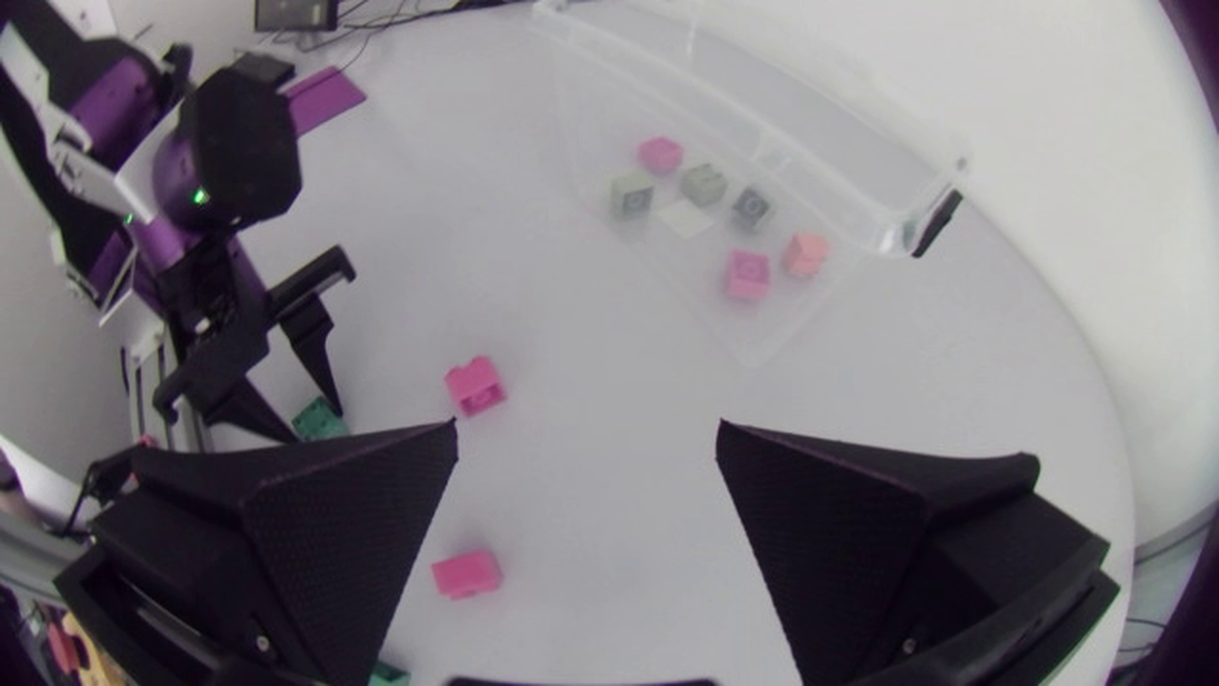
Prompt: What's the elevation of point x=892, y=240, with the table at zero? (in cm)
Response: about 17.2 cm

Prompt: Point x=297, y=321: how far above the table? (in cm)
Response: about 8.6 cm

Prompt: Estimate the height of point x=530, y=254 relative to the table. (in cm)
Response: about 0.0 cm

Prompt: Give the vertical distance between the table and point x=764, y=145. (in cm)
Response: about 17.4 cm

